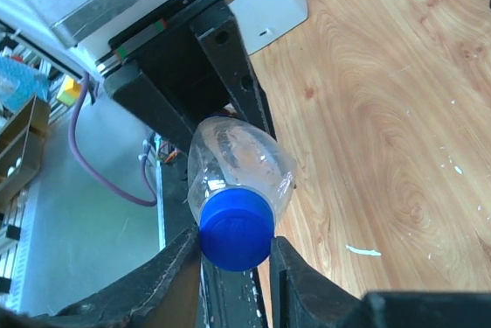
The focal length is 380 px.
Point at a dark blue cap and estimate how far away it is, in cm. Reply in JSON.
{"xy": [237, 218], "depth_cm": 14.0}
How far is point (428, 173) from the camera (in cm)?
33.1
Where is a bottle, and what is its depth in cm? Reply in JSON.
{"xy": [239, 164], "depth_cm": 17.2}
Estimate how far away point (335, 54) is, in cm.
45.2
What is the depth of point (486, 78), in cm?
33.5
